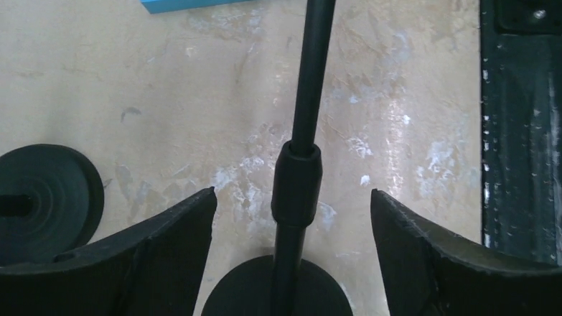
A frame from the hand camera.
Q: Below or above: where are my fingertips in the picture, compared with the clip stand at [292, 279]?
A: above
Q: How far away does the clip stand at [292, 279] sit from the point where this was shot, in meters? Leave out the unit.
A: 0.166
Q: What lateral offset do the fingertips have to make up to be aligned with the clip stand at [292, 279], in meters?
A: left: 0.001
